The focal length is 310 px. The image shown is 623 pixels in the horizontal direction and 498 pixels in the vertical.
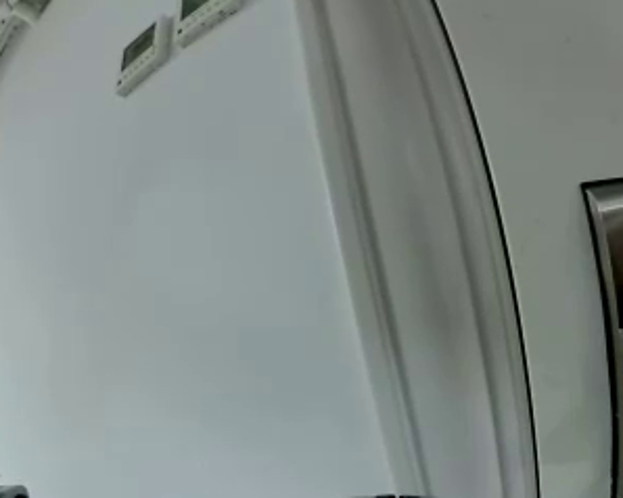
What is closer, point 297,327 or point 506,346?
point 506,346

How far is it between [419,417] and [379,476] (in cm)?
7.6

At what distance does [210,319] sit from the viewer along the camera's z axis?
30.1 centimetres

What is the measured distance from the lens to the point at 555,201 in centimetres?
17.3

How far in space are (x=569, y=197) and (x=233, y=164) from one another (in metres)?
0.276

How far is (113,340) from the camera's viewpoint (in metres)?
0.382

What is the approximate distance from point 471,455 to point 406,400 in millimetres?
65

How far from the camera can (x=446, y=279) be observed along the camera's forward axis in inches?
7.64

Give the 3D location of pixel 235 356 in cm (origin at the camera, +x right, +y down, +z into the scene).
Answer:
(-7.3, 9.5, 28.4)

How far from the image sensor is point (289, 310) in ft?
0.855

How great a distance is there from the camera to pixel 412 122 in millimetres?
218

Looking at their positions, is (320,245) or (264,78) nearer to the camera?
(320,245)

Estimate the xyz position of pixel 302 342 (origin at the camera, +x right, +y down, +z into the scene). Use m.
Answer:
(-0.009, 0.074, 0.253)

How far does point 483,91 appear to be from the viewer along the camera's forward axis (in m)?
0.205

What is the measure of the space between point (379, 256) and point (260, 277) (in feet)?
0.376

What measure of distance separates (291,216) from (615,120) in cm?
25.4

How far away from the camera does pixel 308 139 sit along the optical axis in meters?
0.269

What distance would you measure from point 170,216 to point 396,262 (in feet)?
0.808

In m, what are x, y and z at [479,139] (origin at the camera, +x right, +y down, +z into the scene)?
(0.112, -0.083, 0.204)

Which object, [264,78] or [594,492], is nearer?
[594,492]

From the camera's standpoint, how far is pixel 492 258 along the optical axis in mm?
190
